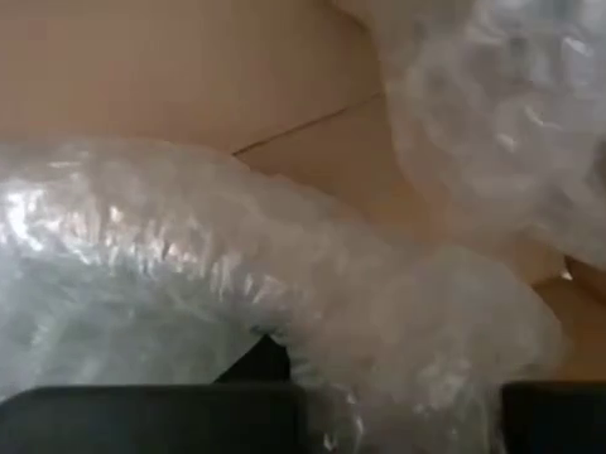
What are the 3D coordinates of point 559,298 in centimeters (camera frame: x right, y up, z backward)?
(13.2, -3.7, -20.8)

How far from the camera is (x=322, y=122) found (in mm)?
188

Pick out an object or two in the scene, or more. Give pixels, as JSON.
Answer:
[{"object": "bubble wrap", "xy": [224, 290]}]

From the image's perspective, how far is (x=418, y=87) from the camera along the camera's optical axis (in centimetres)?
17.9

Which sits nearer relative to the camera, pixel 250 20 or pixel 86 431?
pixel 86 431

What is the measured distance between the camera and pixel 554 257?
0.718 feet

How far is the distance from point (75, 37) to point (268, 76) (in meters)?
0.079

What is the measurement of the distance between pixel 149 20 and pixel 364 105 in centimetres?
9.7

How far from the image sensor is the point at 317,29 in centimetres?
17.3

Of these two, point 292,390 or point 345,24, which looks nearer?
point 292,390

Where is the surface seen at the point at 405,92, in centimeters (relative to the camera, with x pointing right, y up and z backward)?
(4.6, 6.0, -18.3)

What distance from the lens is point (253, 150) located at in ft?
0.625

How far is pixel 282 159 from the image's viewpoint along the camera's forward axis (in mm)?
193

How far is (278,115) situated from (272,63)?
0.022m

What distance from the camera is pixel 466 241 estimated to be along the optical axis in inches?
8.54

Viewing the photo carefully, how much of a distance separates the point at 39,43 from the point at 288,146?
4.30 inches

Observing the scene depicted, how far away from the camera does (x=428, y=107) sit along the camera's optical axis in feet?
0.598
